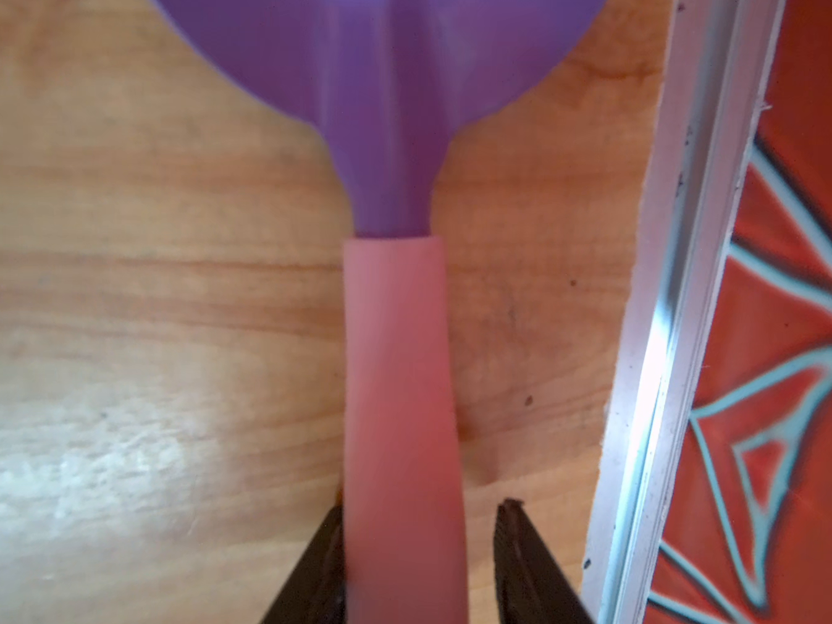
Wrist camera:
Prompt: How much do the fingers need to go left or right to get in line with the purple shovel? [mm]
Response: 7 mm left

Prompt: Gripper-frame vertical error to the purple shovel? [mm]
Response: 92 mm up

